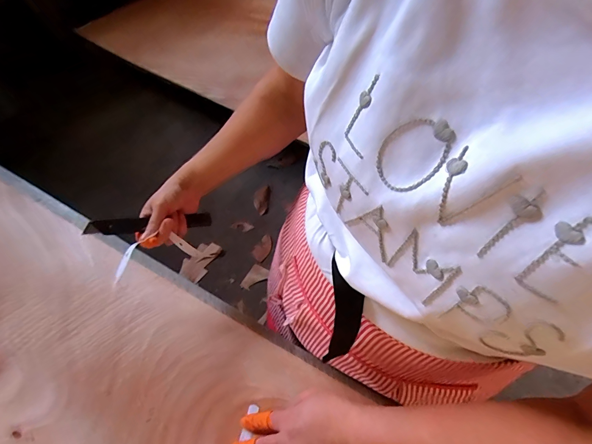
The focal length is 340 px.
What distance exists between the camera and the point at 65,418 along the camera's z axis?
0.423 meters

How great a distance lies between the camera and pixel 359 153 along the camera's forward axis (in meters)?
0.214

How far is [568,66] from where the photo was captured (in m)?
0.149

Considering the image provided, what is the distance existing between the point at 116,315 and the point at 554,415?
543mm

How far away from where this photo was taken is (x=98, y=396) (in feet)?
1.463

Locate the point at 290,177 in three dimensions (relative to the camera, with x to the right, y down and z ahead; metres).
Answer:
(-0.029, -0.208, 1.559)

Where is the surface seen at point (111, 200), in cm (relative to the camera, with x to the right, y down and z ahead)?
(-101.8, -12.0, 179.9)

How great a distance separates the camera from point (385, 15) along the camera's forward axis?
0.192 meters

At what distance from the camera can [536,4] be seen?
0.149 m

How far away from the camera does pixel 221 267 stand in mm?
1429

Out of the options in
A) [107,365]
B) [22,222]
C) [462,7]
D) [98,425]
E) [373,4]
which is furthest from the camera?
[22,222]

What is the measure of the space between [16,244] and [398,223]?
0.683 m

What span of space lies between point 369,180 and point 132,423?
0.442 metres

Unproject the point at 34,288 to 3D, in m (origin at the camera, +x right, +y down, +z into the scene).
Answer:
(-0.435, 0.110, 0.537)

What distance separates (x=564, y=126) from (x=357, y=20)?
12.4 centimetres

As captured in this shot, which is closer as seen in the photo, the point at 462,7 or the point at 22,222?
the point at 462,7

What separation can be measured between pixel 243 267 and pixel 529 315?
130.4cm

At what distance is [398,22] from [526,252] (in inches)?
5.37

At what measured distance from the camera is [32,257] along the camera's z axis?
0.573m

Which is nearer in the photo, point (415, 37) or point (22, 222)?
point (415, 37)

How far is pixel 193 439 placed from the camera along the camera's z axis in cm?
42.1

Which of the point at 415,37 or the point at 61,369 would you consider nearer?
the point at 415,37

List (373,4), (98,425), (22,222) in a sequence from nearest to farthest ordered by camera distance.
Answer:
(373,4), (98,425), (22,222)
